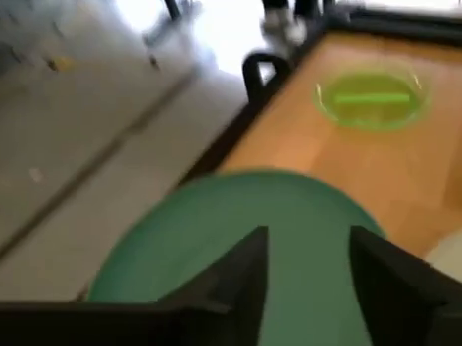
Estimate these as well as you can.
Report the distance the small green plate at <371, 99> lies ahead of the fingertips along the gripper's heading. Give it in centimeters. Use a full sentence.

The small green plate at <371, 99> lies ahead of the gripper tips, along the gripper axis, by 33.9cm.

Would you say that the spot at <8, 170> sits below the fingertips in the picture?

No.

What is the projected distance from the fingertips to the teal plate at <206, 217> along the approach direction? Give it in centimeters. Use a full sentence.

Along the tool axis, the teal plate at <206, 217> sits beyond the tool tip by 19.9cm.

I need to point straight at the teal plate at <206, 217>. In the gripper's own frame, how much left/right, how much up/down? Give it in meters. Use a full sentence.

The sideways and vertical offset from the gripper's axis to the teal plate at <206, 217> is 0.084m to the left and 0.089m down.

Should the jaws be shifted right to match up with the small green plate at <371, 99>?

Yes.

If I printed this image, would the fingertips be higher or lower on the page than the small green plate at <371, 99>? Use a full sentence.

The fingertips are lower in the image.

